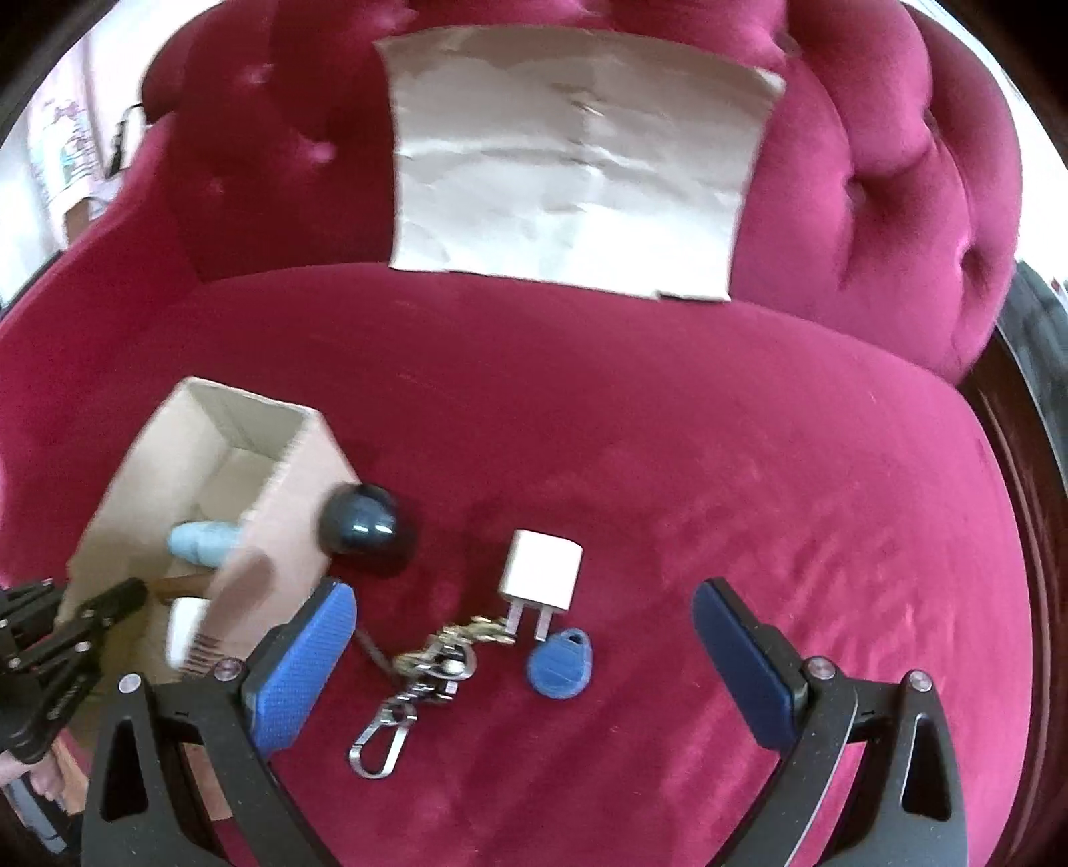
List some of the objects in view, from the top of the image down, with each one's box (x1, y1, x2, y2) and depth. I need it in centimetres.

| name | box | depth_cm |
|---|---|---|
| cardboard box | [57, 378, 357, 690] | 20.7 |
| black ball | [319, 484, 407, 554] | 16.7 |
| light blue bottle | [168, 521, 240, 568] | 16.6 |
| white power adapter | [499, 530, 583, 641] | 16.8 |
| metal keychain | [348, 617, 515, 780] | 15.8 |
| blue key fob | [527, 628, 592, 699] | 16.3 |

